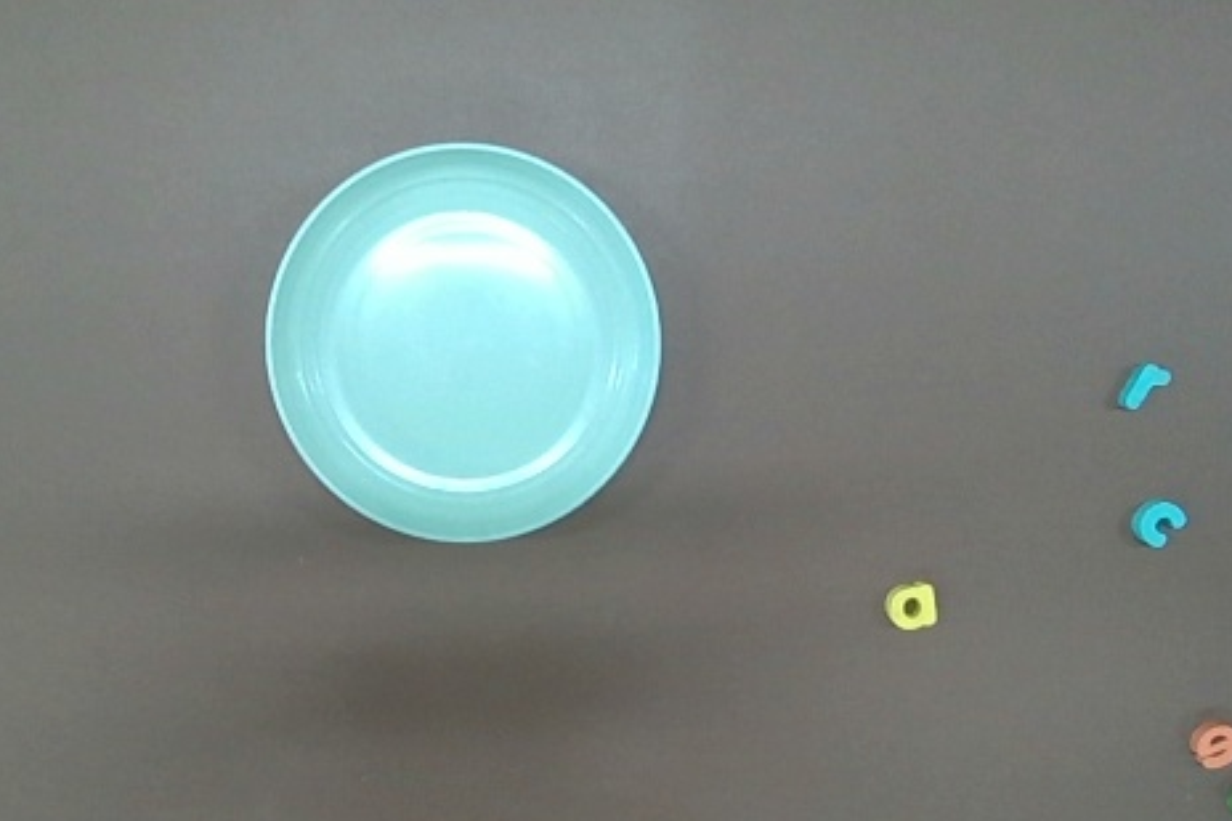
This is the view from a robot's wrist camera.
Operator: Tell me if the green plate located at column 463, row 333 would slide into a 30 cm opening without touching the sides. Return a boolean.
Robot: True
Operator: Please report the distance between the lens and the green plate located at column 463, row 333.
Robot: 52.9 cm from the camera.
